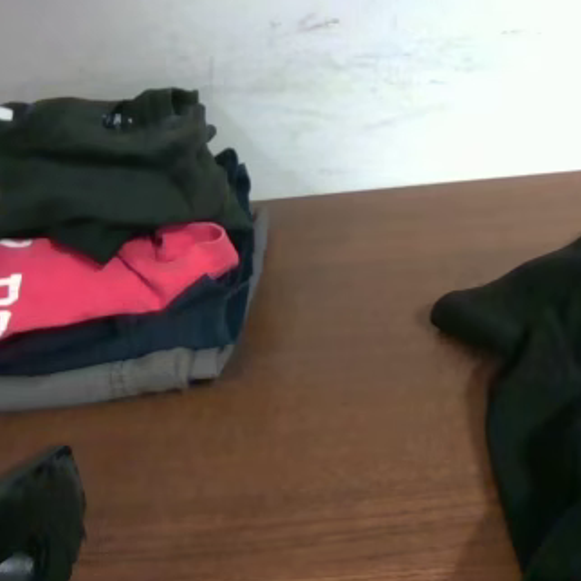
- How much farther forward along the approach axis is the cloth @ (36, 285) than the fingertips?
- 0.245 m
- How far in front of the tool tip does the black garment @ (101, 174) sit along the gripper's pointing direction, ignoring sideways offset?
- 0.297 m
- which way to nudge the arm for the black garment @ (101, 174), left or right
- Left
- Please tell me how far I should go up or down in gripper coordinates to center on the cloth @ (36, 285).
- Down by 0.096 m
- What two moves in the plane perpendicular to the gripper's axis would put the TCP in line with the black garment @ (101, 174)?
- Left by 0.175 m and down by 0.041 m
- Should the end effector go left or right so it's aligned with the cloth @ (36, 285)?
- Left
